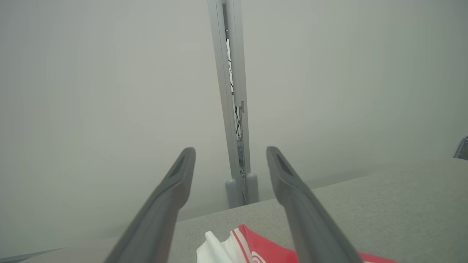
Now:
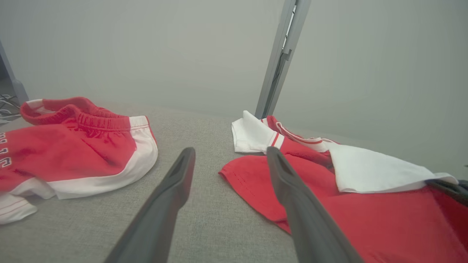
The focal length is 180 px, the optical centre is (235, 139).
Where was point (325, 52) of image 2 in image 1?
[280, 89]
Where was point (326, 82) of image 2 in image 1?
[293, 116]
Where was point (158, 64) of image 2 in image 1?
[100, 169]
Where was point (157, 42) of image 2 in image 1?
[88, 148]
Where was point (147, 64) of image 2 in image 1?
[87, 173]
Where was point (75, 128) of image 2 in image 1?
out of view
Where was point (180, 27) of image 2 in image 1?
[107, 123]
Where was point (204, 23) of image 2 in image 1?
[133, 110]
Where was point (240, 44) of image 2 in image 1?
[184, 116]
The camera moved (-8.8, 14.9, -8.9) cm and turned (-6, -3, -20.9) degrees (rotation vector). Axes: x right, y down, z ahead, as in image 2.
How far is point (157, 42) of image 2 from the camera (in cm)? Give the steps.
In image 1: (88, 148)
Lens distortion: too large to triangulate
Estimated depth ≈ 55.8 cm
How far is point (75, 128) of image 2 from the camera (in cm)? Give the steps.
In image 1: out of view, so can't triangulate
Estimated depth ≈ 21.8 cm
